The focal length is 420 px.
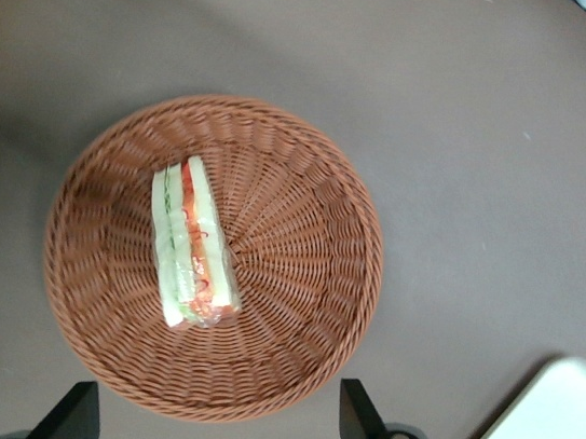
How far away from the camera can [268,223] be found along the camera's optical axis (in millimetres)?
402

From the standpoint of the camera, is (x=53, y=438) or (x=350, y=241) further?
(x=350, y=241)

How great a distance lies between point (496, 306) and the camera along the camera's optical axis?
1.493 ft

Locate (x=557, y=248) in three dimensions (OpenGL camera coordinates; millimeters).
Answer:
(281, -31, -453)

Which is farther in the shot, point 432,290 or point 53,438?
point 432,290

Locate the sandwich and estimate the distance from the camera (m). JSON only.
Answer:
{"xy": [195, 243], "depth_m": 0.317}

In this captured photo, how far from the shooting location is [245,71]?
1.290 feet

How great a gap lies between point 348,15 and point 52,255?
0.345 metres

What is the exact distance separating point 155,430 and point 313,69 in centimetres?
40.0

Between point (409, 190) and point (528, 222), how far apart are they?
0.134 m

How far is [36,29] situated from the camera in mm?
367

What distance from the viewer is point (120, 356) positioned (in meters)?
0.386

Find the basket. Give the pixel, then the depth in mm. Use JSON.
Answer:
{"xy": [298, 334], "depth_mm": 427}

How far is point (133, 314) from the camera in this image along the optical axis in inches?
15.98

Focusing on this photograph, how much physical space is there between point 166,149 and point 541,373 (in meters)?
0.465

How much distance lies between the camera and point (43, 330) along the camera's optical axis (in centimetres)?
40.4

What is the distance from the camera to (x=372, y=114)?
1.353 ft

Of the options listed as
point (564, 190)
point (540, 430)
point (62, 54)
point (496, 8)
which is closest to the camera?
point (62, 54)

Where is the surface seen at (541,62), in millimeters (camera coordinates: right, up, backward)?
(247, 157, -423)
